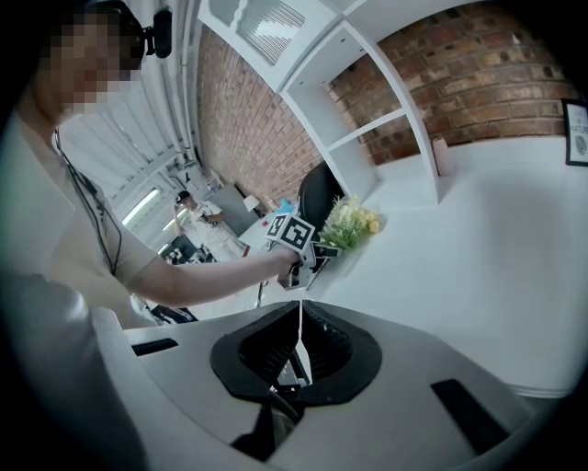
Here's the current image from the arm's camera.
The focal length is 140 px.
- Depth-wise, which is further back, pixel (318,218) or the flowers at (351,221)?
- Pixel (318,218) is farther.
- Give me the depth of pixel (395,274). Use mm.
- Looks like 239 mm.
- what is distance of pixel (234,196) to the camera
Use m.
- Pixel (234,196) sits about 2.05 m away.
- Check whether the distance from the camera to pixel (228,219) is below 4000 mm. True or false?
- true
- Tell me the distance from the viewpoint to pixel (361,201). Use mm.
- Roughly 506 mm from the viewpoint.
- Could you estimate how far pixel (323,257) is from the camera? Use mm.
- It's roughly 320 mm from the lens.
